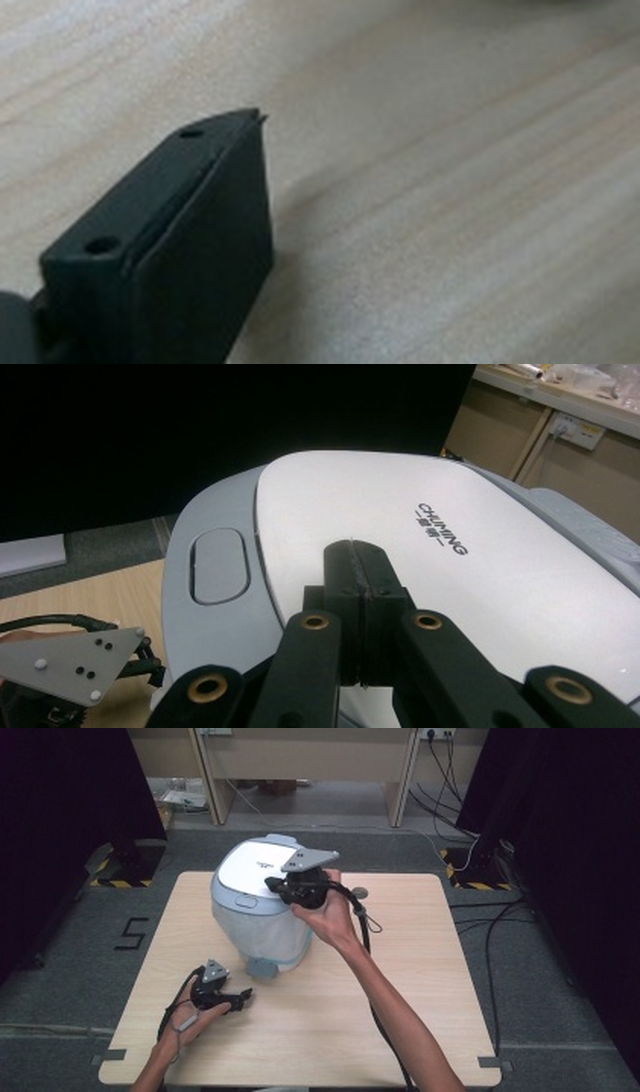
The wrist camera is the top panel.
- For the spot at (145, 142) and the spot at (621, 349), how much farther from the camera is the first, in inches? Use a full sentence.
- Relative to the camera, the spot at (145, 142) is deeper than the spot at (621, 349) by 1.0 inches.
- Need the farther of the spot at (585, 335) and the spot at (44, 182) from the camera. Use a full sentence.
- Between the spot at (585, 335) and the spot at (44, 182), the greater distance from the camera belongs to the spot at (44, 182).
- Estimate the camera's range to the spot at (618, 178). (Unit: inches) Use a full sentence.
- In camera coordinates, the spot at (618, 178) has a depth of 4.3 inches.
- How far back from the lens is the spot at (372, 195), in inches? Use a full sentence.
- The scene depth at the spot at (372, 195) is 4.5 inches.
